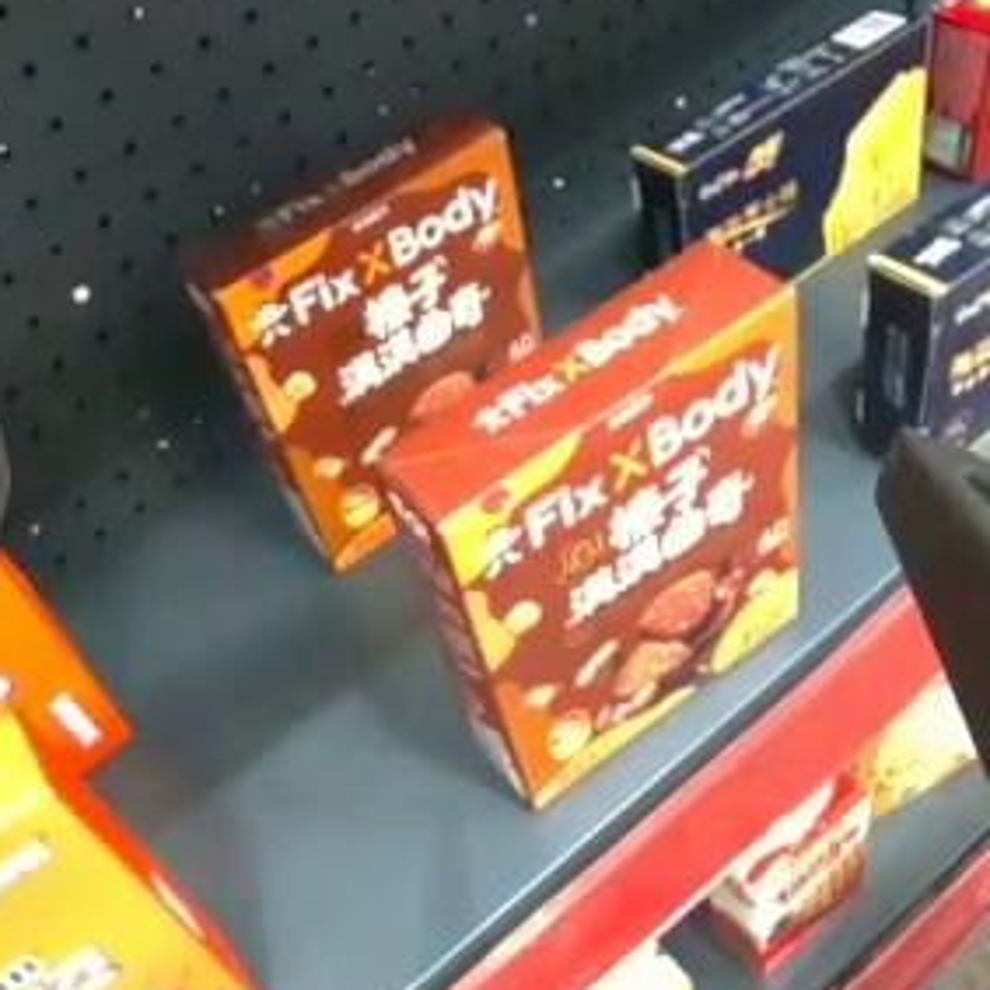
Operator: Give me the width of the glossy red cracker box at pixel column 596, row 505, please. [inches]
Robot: Around 5.7 inches across.
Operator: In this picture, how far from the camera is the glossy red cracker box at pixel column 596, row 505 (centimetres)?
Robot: Its depth is about 36.3 centimetres.
